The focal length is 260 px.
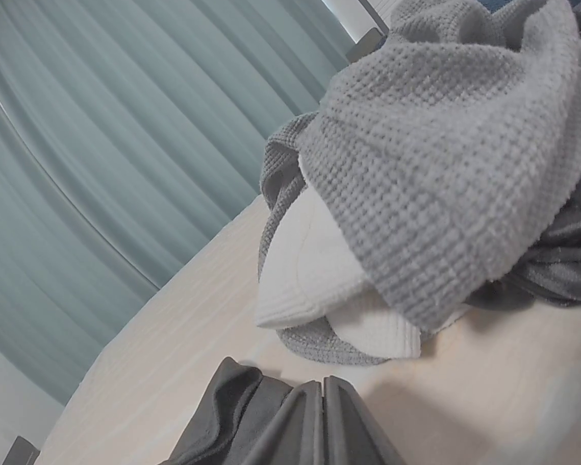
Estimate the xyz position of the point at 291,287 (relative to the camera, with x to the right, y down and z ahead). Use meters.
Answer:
(0.000, 0.021, 0.098)

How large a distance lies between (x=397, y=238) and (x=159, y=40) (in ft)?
5.091

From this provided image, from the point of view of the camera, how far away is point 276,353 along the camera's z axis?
0.158 m

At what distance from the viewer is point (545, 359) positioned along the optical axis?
0.175 ft

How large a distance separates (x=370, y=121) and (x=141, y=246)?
60.44 inches

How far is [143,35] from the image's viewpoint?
3.471ft

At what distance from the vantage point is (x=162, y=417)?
0.622 ft

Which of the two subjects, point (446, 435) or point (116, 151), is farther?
point (116, 151)

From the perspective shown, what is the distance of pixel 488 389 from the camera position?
0.200ft

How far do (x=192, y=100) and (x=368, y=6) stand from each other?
0.896m

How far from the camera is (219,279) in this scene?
41.5 cm

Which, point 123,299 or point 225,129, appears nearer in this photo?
point 225,129

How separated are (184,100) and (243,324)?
4.243ft

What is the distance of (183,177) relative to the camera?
128.5cm

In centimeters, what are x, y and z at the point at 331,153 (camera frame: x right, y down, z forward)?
(1.2, -2.3, 7.5)

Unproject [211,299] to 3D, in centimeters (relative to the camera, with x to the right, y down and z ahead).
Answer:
(-11.2, 9.3, 36.0)

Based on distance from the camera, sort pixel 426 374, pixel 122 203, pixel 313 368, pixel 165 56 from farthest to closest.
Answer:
pixel 122 203 → pixel 165 56 → pixel 313 368 → pixel 426 374

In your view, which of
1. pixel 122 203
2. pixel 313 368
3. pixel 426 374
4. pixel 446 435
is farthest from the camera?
pixel 122 203

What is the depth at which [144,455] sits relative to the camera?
159 mm

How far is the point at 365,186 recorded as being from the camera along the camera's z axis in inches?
2.45

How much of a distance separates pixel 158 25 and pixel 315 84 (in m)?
0.859

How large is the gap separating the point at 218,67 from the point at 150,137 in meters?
0.473

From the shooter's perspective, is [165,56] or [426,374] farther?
[165,56]
